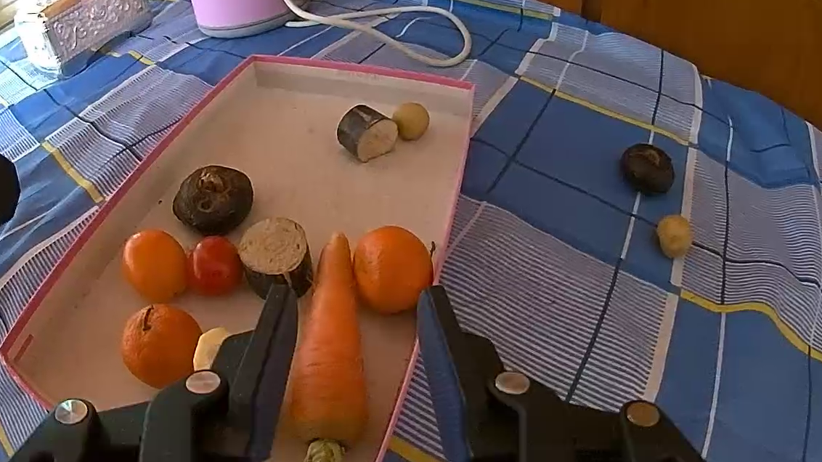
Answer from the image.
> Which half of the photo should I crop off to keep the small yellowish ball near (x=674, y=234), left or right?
left
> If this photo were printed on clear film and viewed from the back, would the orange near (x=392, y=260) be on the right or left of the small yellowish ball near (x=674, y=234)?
right
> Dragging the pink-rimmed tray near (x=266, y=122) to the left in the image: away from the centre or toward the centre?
away from the centre
